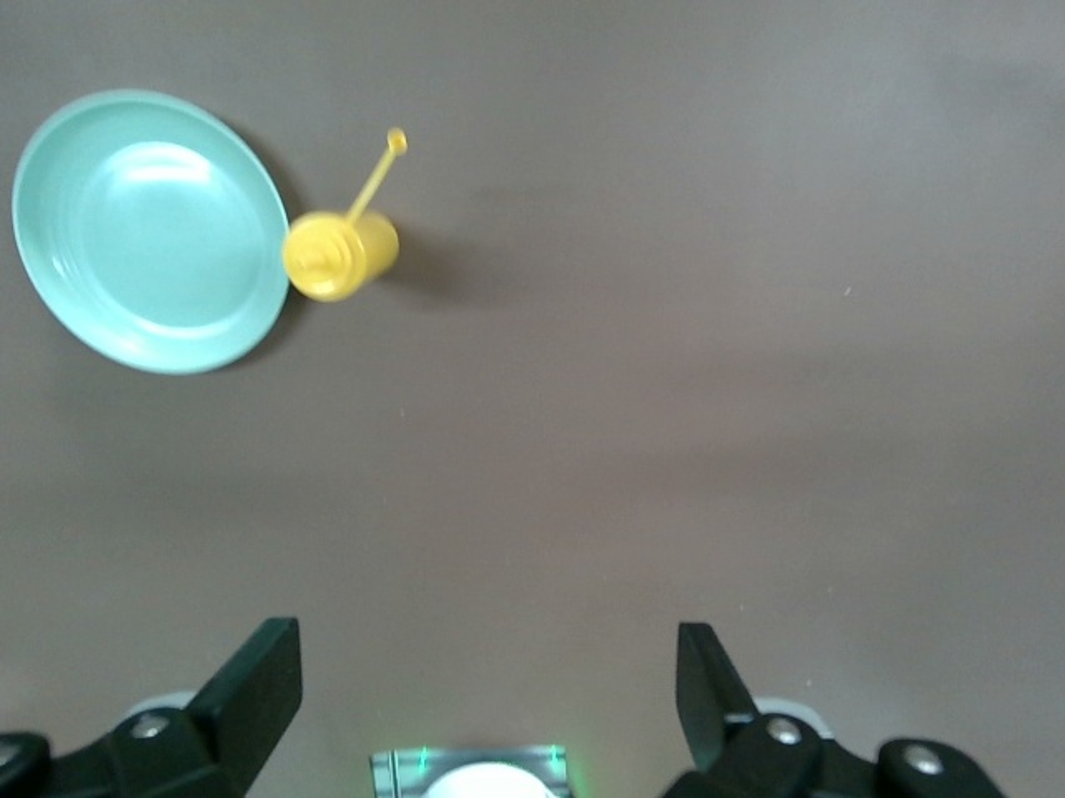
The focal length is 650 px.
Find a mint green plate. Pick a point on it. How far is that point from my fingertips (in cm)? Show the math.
Where the fingertips would meet: pixel (494, 636), depth: about 16.4 cm
Mint green plate: pixel (150, 215), depth: about 48.4 cm
Ahead = object depth - fingertip depth = 48.4 - 16.4 = 32.0 cm
Right of the fingertips: about -28.2 cm
Down from the fingertips: about -20.1 cm
Straight-line distance = sqrt(ahead^2 + right^2 + down^2) = sqrt(32.0^2 + (-28.2)^2 + (-20.1)^2) = 47.2 cm
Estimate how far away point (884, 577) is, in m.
0.604
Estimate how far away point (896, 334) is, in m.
0.536
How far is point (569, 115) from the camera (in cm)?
47.8
